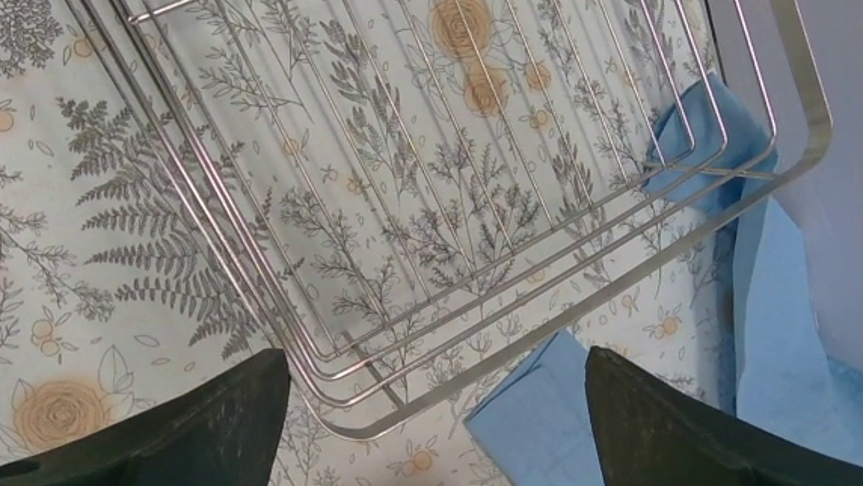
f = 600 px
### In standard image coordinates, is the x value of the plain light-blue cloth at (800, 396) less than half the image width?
No

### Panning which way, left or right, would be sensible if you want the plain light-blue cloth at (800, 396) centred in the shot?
Right

